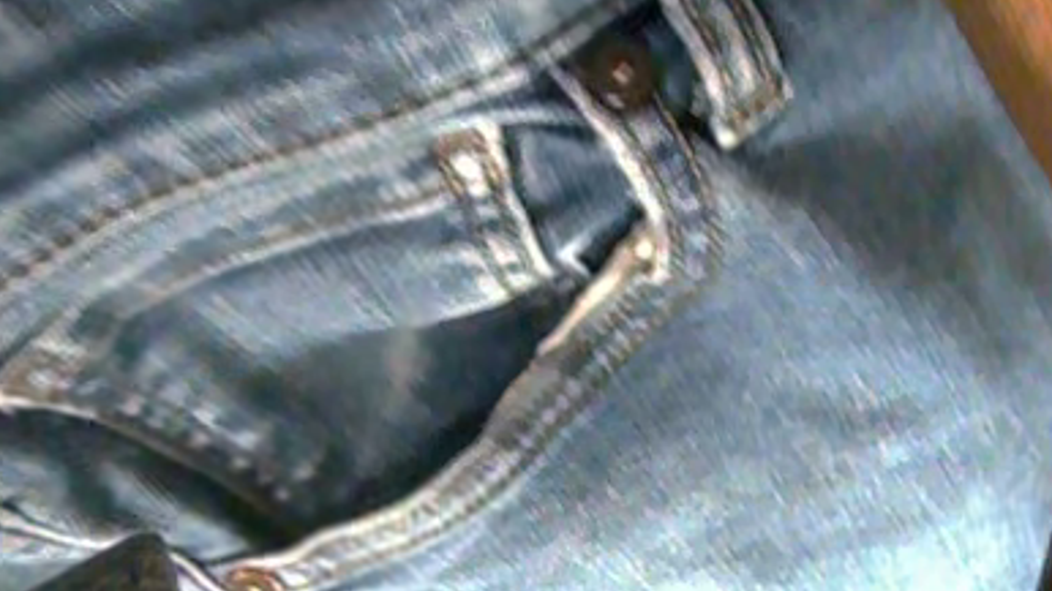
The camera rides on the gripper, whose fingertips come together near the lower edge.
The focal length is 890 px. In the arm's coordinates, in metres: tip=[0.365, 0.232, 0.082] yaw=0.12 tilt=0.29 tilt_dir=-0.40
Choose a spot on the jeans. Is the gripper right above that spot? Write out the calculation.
Jeans: at (410, 221)
Spot straight below the gripper: (523, 292)
Offset right in the image ~ -0.015 m
Offset up in the image ~ 0.016 m
Image right, in the arm's axes = (cos(yaw), sin(yaw)) = (cos(0.12), sin(0.12)) = (0.993, 0.120)
Image up, in the arm's axes = (-sin(yaw), cos(yaw)) = (-0.120, 0.993)
Move = offset right * image right + offset up * image up = -0.015 * (0.993, 0.120) + 0.016 * (-0.120, 0.993) = (-0.017, 0.014) m
Target = tip + move = (0.365, 0.232) + (-0.017, 0.014) = (0.348, 0.246) m
Length of the move = sqrt((-0.017)**2 + 0.014**2) = 0.022 m
Lined up (within 0.02 m)? 0.022 >= 0.02, so no
